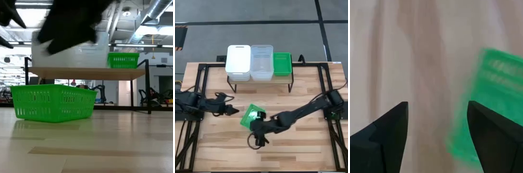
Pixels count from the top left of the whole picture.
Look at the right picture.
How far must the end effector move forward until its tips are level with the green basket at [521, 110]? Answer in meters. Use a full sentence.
The axial distance from the jaws to the green basket at [521, 110] is 0.100 meters.

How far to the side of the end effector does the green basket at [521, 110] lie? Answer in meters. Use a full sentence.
The left/right displacement of the green basket at [521, 110] relative to the tool tip is 0.122 meters right.

